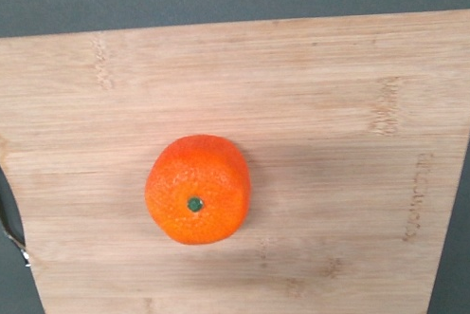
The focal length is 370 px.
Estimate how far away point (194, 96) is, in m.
0.241
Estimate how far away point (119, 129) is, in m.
0.254
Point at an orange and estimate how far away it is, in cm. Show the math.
Location: (195, 191)
Edge pixels: (198, 135), (198, 244)
Apparent size = 244 - 135 = 109 px
Actual size ≈ 6.8 cm
Distance from the camera = focal length × actual size / apparent size = 370 × 6.8 / 109 = 23.1 cm
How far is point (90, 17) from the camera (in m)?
0.236
